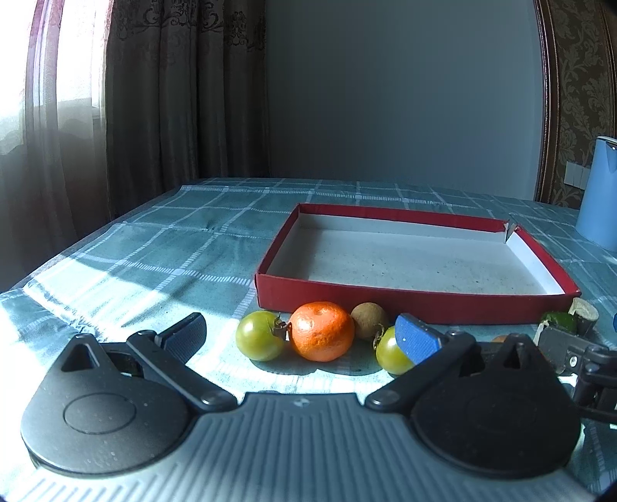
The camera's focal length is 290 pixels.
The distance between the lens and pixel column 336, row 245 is 0.335 meters.
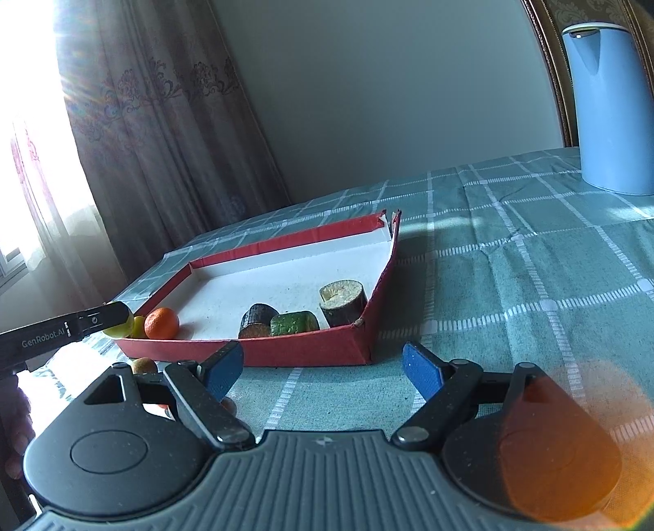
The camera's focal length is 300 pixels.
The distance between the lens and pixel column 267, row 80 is 1.162 meters.
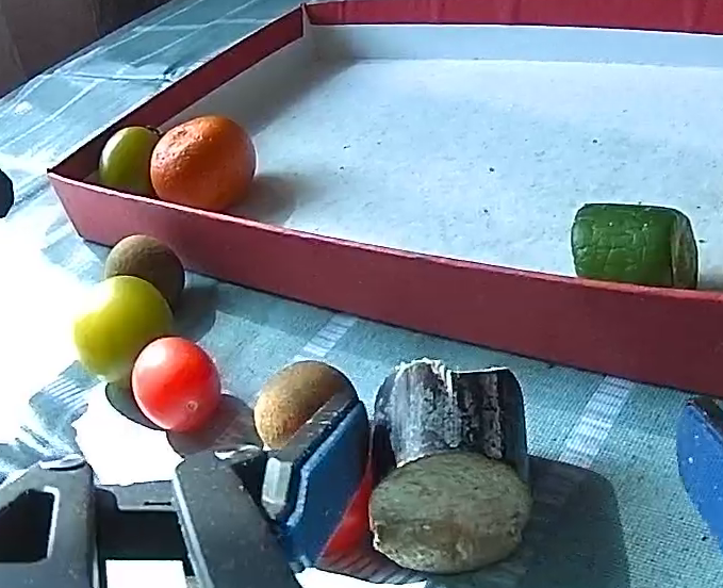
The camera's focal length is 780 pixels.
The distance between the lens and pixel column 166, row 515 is 0.092 meters.
